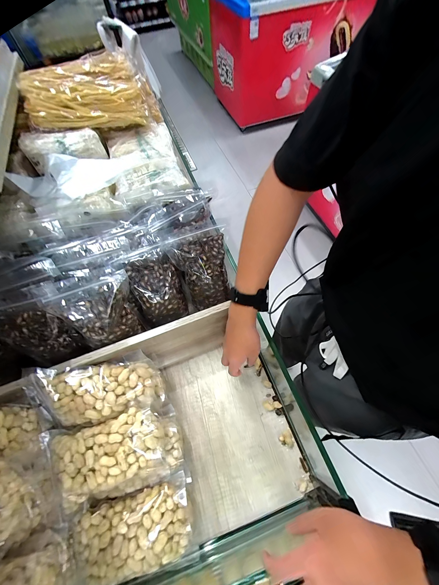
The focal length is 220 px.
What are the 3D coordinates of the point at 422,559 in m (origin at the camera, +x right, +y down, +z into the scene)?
(0.198, 0.261, 0.219)

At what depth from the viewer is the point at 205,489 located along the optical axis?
1.382 feet

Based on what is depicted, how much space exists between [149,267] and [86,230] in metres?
0.152

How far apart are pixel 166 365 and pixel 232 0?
2.665 m

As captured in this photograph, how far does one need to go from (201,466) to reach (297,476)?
0.603 ft

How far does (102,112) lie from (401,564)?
41.29 inches

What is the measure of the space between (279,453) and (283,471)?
3.0cm

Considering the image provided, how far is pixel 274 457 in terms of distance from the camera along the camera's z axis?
44.1 centimetres

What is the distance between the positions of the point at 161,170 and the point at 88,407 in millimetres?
591

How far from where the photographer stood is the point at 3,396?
399mm

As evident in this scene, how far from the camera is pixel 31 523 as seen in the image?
1.155 feet

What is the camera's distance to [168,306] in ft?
1.646

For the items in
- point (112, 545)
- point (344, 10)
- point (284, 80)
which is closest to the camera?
point (112, 545)

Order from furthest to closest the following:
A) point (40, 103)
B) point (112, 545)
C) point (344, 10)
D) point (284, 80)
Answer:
point (284, 80) > point (344, 10) > point (40, 103) > point (112, 545)

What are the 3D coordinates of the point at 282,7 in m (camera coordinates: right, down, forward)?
(0.425, -1.934, 1.521)

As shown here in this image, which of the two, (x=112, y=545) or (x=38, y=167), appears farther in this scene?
(x=38, y=167)

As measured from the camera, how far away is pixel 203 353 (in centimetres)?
52.8

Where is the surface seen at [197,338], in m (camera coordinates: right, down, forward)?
(-0.054, 0.110, 0.536)

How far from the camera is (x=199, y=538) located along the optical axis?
0.388 m

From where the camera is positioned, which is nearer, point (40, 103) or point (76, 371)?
point (76, 371)

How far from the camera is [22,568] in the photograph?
311 mm

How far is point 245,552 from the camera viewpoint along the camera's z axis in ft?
1.213

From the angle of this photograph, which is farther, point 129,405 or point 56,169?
point 56,169
